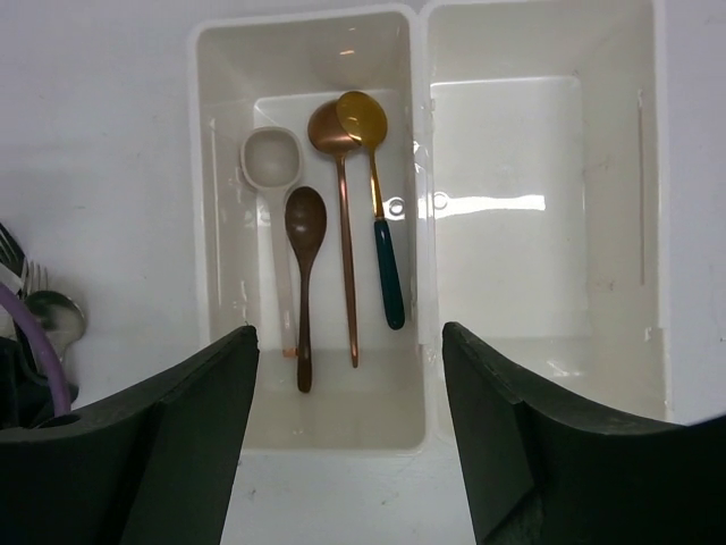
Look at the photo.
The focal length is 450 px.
The left/right gap between the gripper fingers and the copper spoon at (326,135) measures two centimetres left.
The left/right gap between the gripper fingers and the small brown spoon at (306,216) measures four centimetres left.
Distance from the claw tips to the gold teal-handled spoon at (361,116) is estimated at twenty-three centimetres.
Distance from the fingertips to the brown handle at (346,241): twenty-one centimetres.
Along where the gripper points, the separation between its tips and the small brown spoon at (306,216) is seventeen centimetres.
